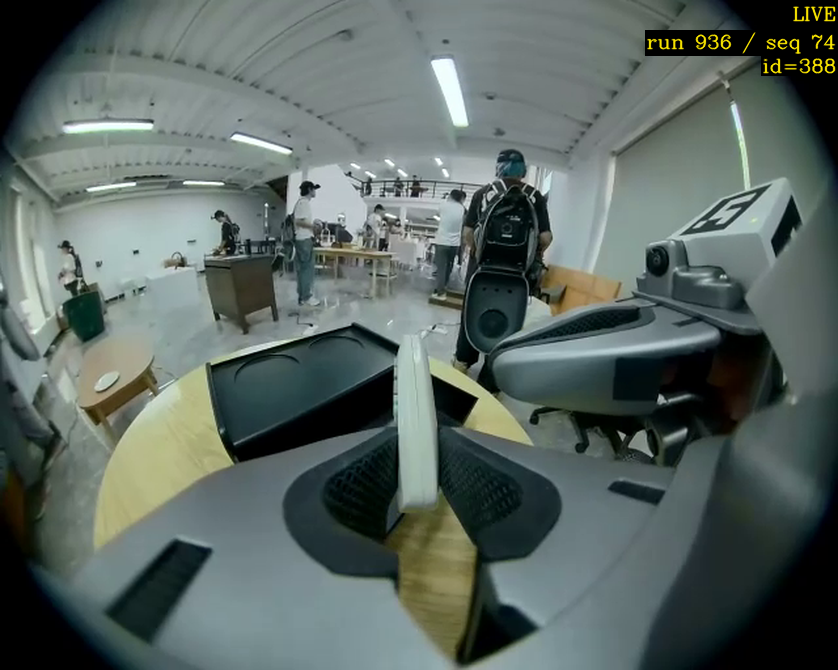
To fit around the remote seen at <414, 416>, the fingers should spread 2.0 centimeters.
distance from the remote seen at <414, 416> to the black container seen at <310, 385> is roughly 16.6 centimeters
